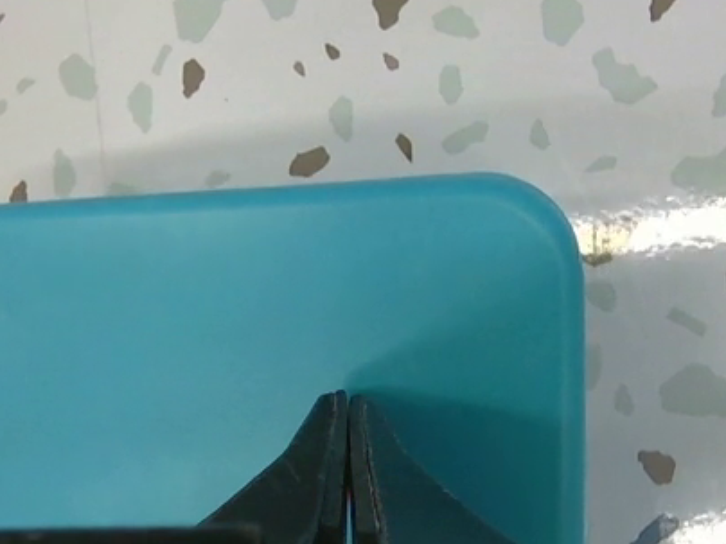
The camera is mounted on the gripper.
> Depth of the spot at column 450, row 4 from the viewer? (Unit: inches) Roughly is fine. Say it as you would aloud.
nine inches
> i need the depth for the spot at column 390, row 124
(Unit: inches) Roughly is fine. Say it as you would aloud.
nine inches
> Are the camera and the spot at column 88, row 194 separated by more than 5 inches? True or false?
true
